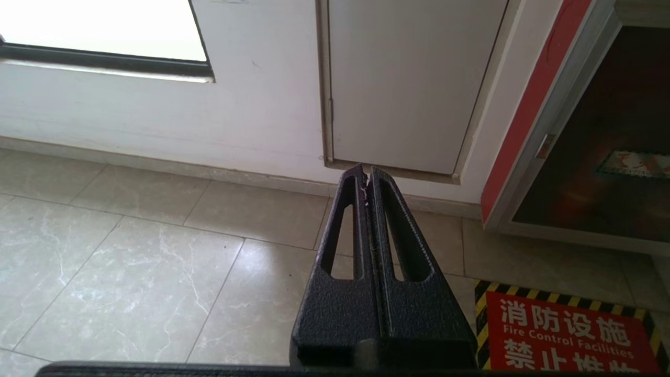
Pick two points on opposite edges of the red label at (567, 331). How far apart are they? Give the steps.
True size ≈ 52.0 cm
Edges: (488, 330), (644, 333)
Apparent size = √((644 − 488)² + (333 − 330)²) = 156 px
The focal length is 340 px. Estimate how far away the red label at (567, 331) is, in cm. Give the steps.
Distance from the camera = focal length × true size / apparent size = 340 × 52.0 / 156 = 113.3 cm
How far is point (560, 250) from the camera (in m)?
1.336
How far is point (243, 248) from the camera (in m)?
1.375
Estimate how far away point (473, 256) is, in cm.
133.4
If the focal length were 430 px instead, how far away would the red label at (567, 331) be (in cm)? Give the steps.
Distance from the camera = focal length × true size / apparent size = 430 × 52.0 / 156 = 143.3 cm
